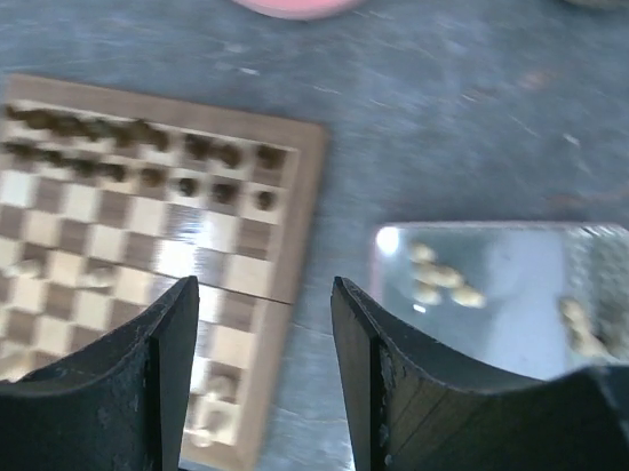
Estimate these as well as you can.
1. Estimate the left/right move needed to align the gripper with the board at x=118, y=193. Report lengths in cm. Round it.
To be in line with the board, the fingertips should slide 12 centimeters left.
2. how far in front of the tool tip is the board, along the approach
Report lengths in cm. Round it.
Along the tool axis, the board sits beyond the tool tip by 18 centimeters.
